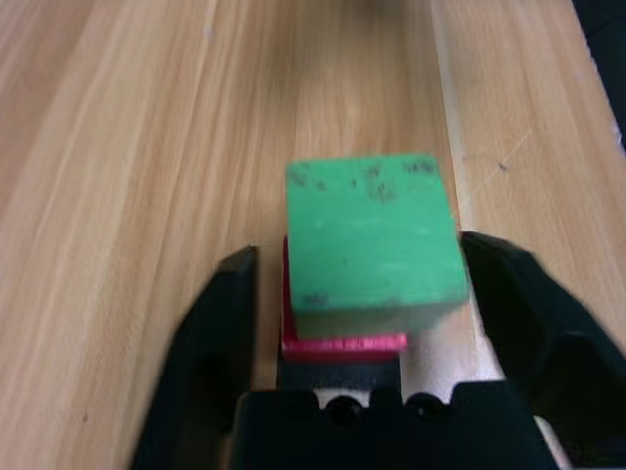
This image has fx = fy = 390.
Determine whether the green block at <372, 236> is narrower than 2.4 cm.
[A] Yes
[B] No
B
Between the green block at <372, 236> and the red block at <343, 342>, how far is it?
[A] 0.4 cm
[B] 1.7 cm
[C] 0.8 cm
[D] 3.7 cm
D
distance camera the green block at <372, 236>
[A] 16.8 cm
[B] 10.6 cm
B
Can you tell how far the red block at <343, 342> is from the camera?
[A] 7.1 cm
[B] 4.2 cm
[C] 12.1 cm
C
